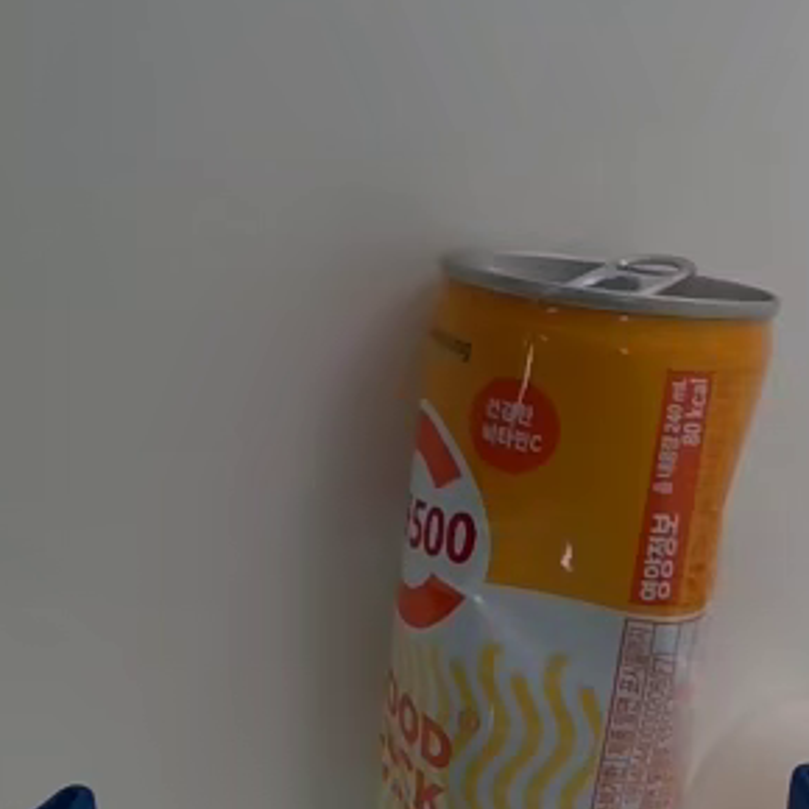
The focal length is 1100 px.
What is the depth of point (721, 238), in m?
0.207
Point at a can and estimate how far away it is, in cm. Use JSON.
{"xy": [573, 472], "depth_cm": 15.3}
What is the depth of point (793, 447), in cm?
22.9
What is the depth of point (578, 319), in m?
0.146
